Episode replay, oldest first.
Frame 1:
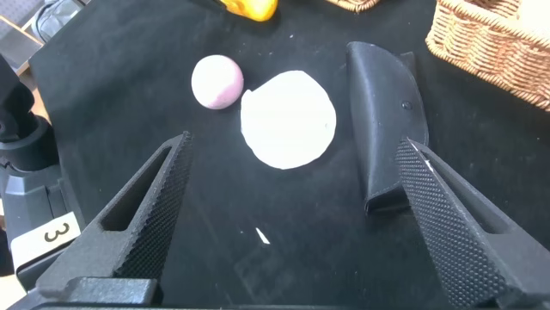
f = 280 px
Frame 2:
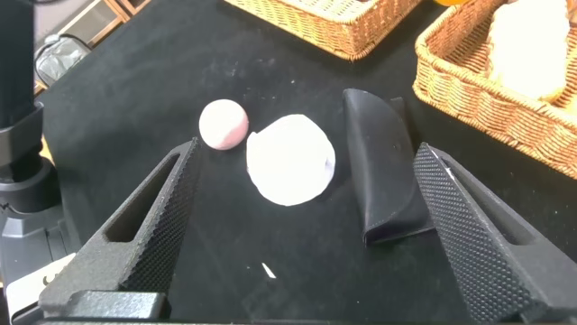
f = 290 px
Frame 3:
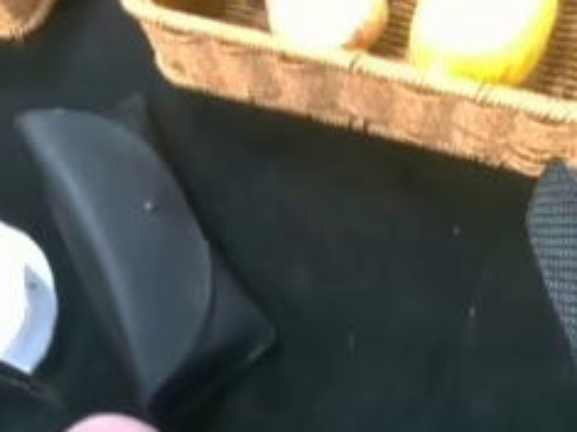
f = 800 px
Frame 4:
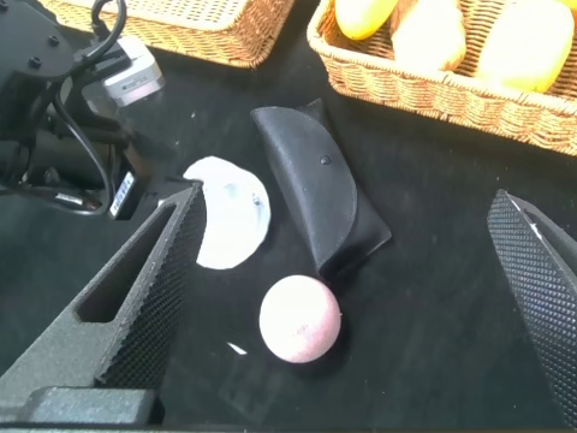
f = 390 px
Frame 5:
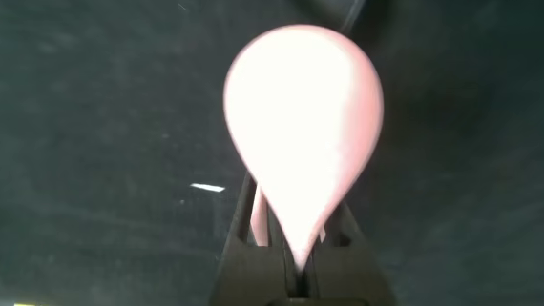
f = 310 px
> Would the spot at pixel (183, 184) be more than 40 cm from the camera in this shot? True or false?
False.
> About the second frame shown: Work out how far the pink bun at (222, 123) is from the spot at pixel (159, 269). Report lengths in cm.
Approx. 31.3 cm.
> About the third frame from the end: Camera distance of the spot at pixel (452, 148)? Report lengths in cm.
Approx. 40.2 cm.
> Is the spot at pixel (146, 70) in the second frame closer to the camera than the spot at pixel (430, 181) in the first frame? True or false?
False.
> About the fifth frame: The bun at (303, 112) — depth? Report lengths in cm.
Approx. 9.1 cm.
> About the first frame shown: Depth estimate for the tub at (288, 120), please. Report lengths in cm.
Approx. 29.6 cm.
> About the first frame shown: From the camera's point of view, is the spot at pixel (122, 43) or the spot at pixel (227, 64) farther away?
The spot at pixel (122, 43).
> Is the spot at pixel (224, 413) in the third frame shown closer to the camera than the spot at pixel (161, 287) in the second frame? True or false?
False.
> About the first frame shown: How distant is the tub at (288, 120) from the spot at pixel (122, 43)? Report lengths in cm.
Approx. 41.6 cm.
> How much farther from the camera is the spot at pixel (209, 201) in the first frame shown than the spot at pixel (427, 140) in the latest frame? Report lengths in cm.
16.7 cm.
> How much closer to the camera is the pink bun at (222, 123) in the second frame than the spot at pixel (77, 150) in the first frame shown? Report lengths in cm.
6.4 cm.
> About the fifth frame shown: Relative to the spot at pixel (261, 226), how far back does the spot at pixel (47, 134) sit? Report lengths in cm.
Approx. 8.5 cm.
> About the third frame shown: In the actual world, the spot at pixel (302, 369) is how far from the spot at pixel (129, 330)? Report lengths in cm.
Approx. 8.4 cm.
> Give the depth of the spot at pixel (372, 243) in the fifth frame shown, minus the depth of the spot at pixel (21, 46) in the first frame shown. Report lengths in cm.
-186.0 cm.
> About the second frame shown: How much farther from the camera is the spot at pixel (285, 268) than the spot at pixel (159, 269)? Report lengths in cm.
Approx. 22.5 cm.
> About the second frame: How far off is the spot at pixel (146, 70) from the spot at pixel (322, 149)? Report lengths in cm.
Approx. 43.0 cm.
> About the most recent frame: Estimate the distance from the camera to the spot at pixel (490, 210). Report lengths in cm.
Approx. 17.8 cm.
